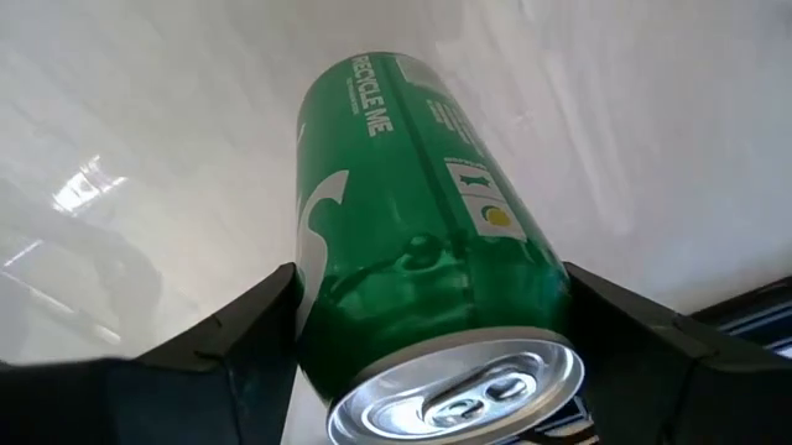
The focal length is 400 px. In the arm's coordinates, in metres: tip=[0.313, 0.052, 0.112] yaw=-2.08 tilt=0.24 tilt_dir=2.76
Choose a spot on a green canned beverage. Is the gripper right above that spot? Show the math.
Green canned beverage: at (441, 364)
Spot straight below the gripper: (433, 288)
Error right in the picture ≈ -0.003 m
Error up in the picture ≈ 0.014 m, ignoring height (the point only appears below the landing spot because of the viewpoint)
Picture right, in the arm's axes = (cos(yaw), sin(yaw)) = (cos(-2.08), sin(-2.08)) = (-0.487, -0.873)
Picture up, in the arm's axes = (-sin(yaw), cos(yaw)) = (0.873, -0.487)
Move = error right × picture right + error up × picture up = -0.003 × (-0.487, -0.873) + 0.014 × (0.873, -0.487) = (0.014, -0.004) m
Target = tip + move = (0.313, 0.052) + (0.014, -0.004) = (0.327, 0.048) m
Distance to move = √(0.014² + (-0.004)²) = 0.015 m
Lined up (within 0.02 m)? 0.015 < 0.02, so yes
